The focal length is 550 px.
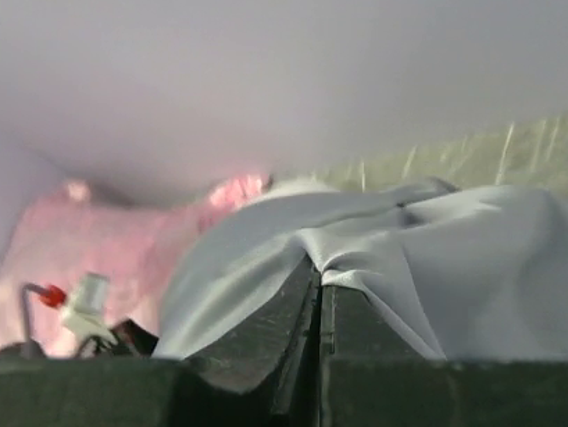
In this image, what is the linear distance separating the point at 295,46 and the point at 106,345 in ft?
1.363

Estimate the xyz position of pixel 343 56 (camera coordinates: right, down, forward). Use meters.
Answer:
(0.078, -0.204, 0.699)

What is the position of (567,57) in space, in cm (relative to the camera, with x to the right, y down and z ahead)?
(34.8, -19.1, 62.9)

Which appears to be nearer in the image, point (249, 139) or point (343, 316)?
point (343, 316)

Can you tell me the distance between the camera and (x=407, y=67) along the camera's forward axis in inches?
27.26

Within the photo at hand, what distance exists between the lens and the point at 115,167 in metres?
1.043

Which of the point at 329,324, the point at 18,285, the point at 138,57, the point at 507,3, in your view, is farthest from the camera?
the point at 18,285

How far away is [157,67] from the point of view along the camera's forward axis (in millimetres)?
782

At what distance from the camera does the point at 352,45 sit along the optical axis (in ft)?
2.228

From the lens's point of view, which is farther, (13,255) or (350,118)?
(13,255)

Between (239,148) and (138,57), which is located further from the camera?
(239,148)

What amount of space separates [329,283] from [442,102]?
26.62 inches

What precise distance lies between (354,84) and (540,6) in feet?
0.840

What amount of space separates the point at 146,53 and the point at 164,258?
0.310 m

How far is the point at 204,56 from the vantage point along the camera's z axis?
2.442 feet

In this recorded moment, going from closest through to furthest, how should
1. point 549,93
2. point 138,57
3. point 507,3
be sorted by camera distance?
point 507,3
point 549,93
point 138,57

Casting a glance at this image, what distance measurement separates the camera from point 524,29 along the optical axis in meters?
0.607

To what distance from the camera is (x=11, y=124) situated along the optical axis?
3.199ft

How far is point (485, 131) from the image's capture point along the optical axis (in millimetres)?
768

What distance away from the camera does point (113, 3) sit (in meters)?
0.695

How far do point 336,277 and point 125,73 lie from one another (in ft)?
2.478

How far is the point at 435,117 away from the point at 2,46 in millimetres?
623

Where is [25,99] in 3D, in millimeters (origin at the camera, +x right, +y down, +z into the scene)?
(-407, -181, 905)
